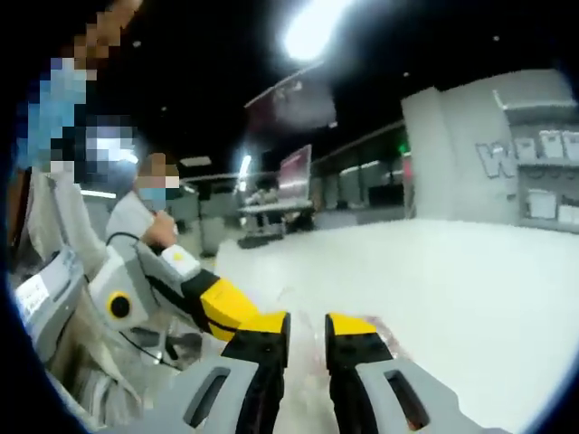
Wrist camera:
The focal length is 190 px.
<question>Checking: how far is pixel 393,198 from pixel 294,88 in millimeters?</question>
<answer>2795</answer>
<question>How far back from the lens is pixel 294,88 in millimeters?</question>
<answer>723</answer>
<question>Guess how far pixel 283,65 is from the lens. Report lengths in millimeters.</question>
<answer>1797</answer>
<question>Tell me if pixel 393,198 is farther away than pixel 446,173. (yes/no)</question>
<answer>Yes</answer>
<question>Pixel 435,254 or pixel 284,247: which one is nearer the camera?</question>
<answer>pixel 435,254</answer>
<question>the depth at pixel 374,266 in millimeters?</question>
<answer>356</answer>
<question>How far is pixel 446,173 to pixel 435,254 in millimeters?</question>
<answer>2526</answer>
